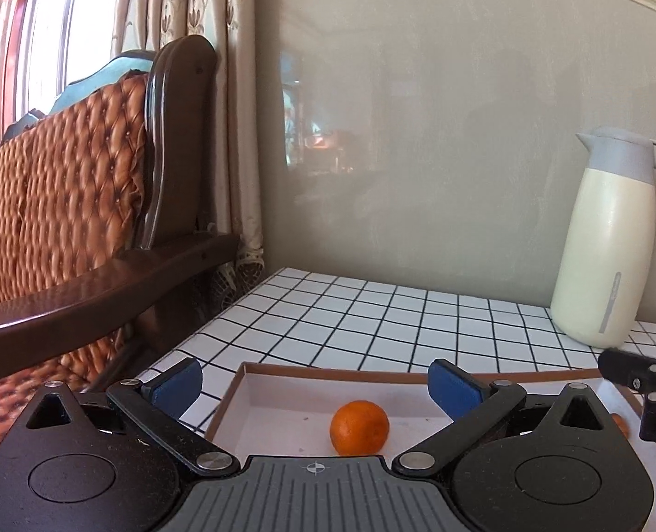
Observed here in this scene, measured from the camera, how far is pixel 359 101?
50.2 centimetres

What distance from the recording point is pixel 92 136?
1.526 ft

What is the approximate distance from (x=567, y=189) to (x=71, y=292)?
2.213 ft

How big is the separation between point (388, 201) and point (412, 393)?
1.158 feet

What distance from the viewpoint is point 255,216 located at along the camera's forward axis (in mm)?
589

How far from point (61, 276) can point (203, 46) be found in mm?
473

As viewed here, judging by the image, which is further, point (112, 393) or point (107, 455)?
point (112, 393)

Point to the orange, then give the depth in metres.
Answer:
(358, 428), 0.205 metres

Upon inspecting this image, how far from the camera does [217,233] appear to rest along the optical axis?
54.0cm

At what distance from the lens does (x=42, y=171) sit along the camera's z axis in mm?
542

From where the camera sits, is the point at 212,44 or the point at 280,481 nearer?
the point at 280,481

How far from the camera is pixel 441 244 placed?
0.53 meters

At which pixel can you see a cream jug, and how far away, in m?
[607, 255], 0.311 m

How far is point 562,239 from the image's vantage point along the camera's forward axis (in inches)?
17.58

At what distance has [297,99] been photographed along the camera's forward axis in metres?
0.53

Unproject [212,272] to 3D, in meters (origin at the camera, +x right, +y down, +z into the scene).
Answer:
(-0.198, 0.011, 0.568)

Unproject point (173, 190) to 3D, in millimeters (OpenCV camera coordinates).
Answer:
(-227, -114, 467)

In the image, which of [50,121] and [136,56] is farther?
[50,121]

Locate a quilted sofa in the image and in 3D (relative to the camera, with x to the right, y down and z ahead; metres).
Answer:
(52, 190), at (-0.544, -0.157, 0.513)

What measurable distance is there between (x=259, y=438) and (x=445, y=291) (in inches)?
15.83
